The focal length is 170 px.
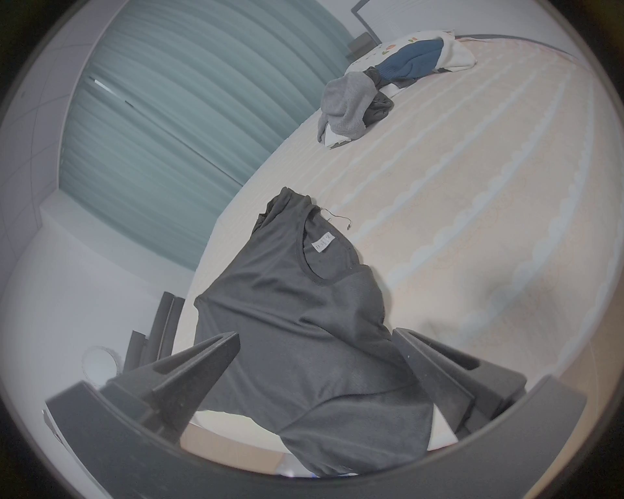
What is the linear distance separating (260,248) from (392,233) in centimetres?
29.0

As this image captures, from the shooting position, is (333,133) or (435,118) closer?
(435,118)

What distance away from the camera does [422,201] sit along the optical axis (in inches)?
6.53

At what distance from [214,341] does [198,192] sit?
1.894m

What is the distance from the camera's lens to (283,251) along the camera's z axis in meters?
0.301

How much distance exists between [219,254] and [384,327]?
0.703m

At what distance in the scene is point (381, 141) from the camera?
0.272 metres

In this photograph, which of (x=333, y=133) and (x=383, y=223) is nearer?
(x=383, y=223)

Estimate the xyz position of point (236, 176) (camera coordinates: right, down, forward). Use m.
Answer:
(-0.718, -0.706, 1.460)

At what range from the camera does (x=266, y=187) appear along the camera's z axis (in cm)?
64.7

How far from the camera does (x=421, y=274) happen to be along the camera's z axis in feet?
0.444

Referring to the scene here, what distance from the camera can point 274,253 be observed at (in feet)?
1.067

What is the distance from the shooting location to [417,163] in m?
0.193

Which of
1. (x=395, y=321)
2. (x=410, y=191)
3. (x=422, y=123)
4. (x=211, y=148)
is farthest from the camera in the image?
(x=211, y=148)

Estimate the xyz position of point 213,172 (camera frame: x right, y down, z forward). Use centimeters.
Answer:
(-93.1, -73.4, 138.1)

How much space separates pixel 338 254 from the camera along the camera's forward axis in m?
0.214

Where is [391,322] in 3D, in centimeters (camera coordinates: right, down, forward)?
(7.1, 6.5, 13.4)

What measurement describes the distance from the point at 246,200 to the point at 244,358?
0.760 metres

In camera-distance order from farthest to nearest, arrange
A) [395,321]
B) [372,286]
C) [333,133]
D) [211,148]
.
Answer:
[211,148], [333,133], [372,286], [395,321]

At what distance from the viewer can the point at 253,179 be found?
1051mm

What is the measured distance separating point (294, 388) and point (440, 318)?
16.4 centimetres

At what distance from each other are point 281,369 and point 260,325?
0.086 meters

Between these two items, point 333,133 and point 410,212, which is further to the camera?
point 333,133
